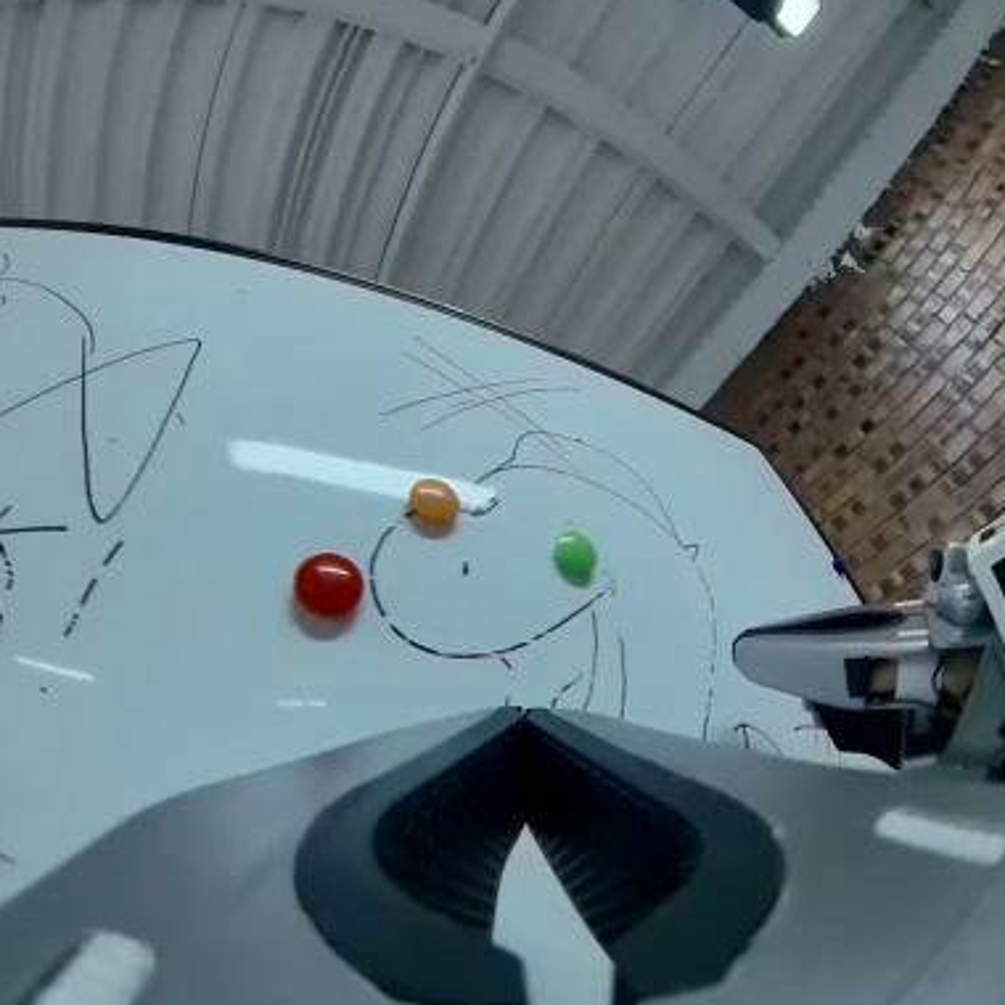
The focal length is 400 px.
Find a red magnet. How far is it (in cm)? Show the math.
Pixel: (326, 591)
Endpoints: (294, 587), (363, 587)
Size in pixels = 363 − 294 = 69 px
Actual size ≈ 2.8 cm
Depth = focal length × actual size ÷ size in pixels = 400 × 2.8 ÷ 69 = 16.2 cm
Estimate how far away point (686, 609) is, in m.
0.269
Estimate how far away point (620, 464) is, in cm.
36.0
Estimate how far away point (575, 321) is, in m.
1.666
